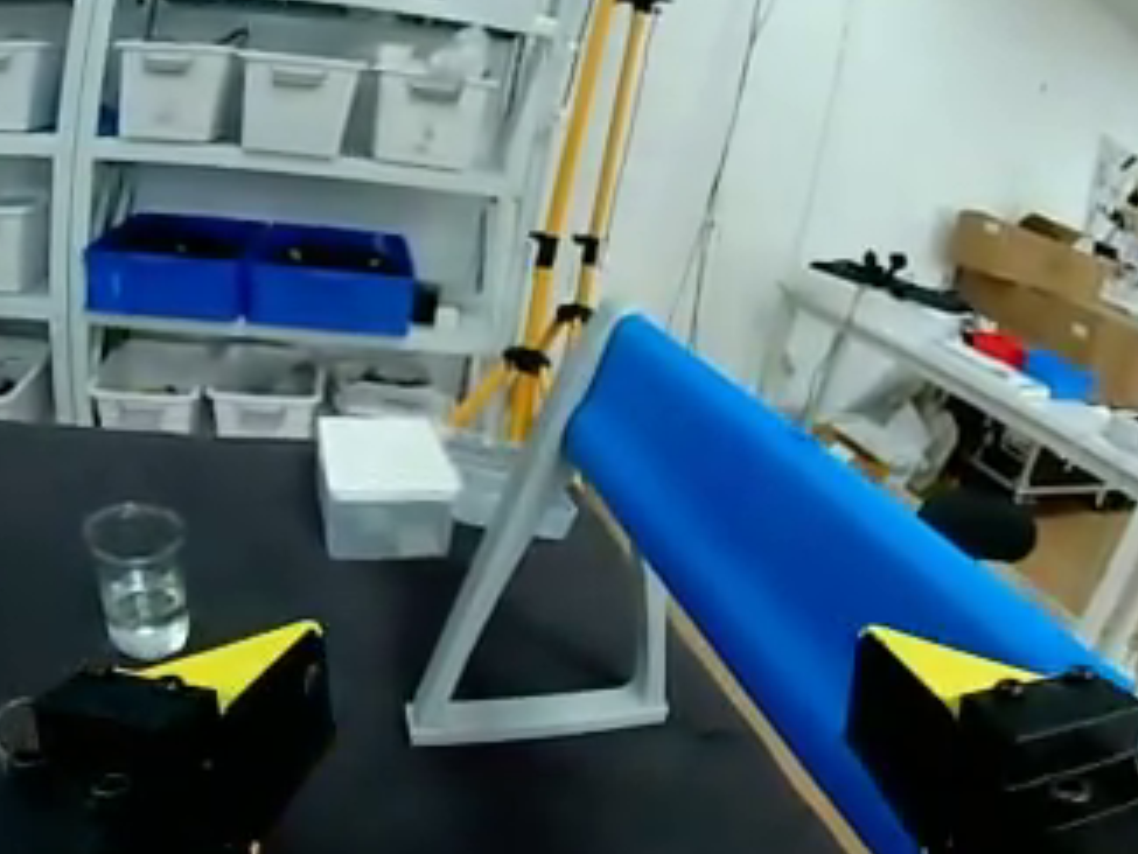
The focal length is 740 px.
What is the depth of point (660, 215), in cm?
255.4
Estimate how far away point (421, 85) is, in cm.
157.7
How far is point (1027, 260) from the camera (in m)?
2.827
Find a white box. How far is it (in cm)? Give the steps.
Position in the image: (390, 477)
Edges: (316, 486), (463, 486)
Apparent size = 463 - 316 = 147 px
Physical size ≈ 11.5 cm
Depth = focal length · physical size / apparent size = 740 · 11.5 / 147 = 57.9 cm
